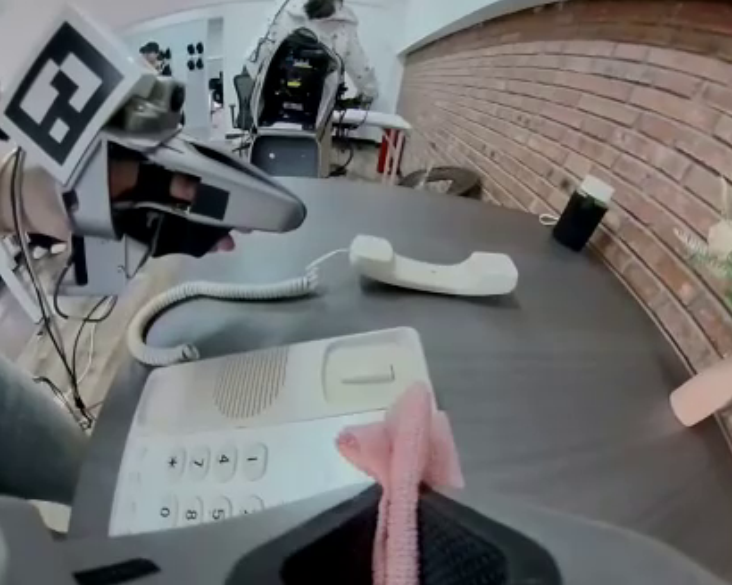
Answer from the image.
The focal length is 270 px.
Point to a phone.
(256, 436)

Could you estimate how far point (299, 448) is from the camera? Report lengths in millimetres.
122 mm.

